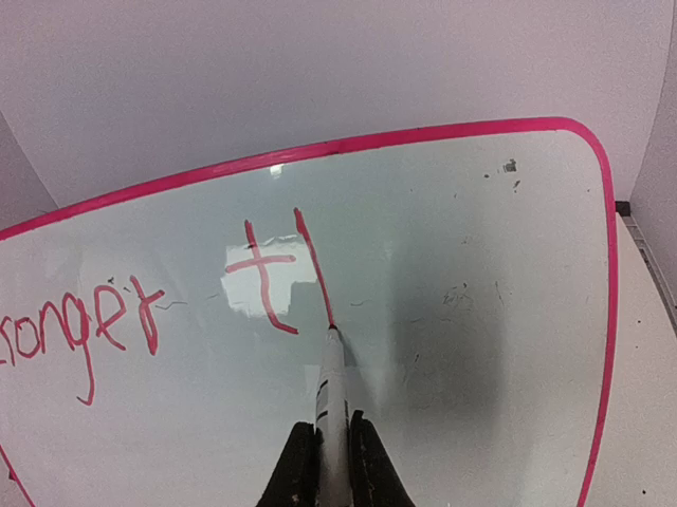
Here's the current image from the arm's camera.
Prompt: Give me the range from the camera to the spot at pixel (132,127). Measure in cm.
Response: 52.1 cm

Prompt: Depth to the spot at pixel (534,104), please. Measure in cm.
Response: 38.1 cm

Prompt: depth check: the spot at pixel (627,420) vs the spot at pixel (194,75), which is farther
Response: the spot at pixel (194,75)

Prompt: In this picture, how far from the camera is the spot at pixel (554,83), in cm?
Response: 35.4 cm

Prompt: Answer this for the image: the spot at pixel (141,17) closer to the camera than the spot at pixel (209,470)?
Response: nope

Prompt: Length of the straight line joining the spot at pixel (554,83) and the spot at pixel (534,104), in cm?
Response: 3.8 cm

